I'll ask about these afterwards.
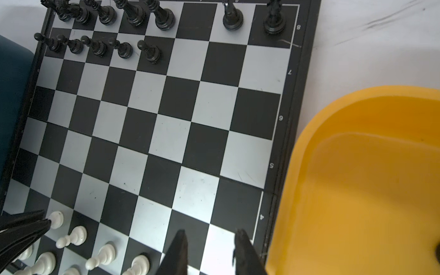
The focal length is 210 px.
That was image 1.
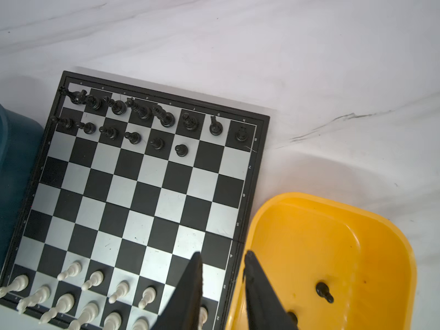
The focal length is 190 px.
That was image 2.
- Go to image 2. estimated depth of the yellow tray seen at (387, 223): 18.5 cm
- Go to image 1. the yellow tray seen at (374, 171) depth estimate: 16.7 cm
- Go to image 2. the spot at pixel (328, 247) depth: 24.6 cm
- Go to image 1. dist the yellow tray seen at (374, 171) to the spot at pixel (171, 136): 16.3 cm
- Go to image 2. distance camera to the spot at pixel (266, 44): 27.5 cm
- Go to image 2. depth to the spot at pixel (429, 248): 23.9 cm
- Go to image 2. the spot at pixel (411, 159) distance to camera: 24.7 cm
